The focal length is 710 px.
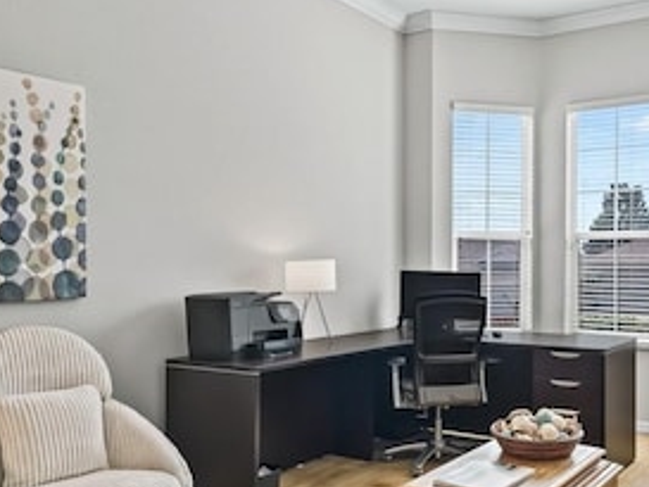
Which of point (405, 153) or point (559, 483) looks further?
point (405, 153)

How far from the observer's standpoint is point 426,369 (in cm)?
400

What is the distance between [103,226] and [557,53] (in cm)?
350

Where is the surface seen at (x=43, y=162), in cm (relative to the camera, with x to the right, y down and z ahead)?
(-111, -32, 317)

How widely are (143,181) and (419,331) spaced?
1.63 m

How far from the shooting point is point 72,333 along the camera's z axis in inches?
125

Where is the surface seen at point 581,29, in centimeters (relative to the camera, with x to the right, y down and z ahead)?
(188, -155, 504)

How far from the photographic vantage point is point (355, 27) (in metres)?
4.92

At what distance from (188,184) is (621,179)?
3.00 meters

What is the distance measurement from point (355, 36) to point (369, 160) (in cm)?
83

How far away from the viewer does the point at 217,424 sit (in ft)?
11.0

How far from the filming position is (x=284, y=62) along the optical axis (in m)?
4.37

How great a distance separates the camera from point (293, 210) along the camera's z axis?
4410 mm

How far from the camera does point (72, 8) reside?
10.9ft

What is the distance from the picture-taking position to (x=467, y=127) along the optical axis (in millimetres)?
5259

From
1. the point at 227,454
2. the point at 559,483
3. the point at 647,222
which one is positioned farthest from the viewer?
the point at 647,222

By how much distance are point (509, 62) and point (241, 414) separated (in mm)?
3401

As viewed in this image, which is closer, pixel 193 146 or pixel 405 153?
pixel 193 146

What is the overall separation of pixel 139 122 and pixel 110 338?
1.01 meters

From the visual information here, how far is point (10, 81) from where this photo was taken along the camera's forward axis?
10.1 feet

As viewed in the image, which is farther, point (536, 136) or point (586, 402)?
point (536, 136)

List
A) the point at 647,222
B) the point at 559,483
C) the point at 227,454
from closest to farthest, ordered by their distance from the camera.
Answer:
the point at 559,483, the point at 227,454, the point at 647,222

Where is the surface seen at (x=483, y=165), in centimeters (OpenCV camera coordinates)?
(121, -58, 526)
